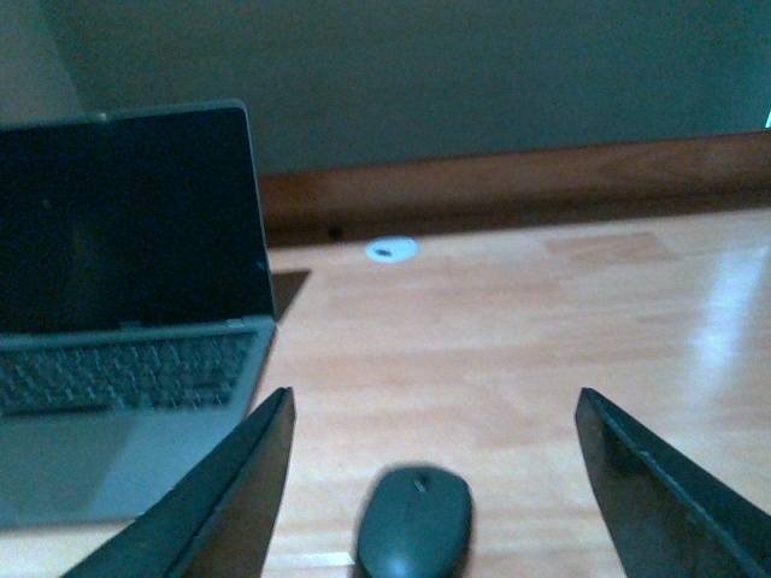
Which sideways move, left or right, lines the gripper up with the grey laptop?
left
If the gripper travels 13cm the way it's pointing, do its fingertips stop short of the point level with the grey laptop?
yes
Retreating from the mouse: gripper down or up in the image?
up
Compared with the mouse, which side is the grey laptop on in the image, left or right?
left
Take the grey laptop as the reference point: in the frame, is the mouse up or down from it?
down
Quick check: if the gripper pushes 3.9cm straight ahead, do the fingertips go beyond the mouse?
no
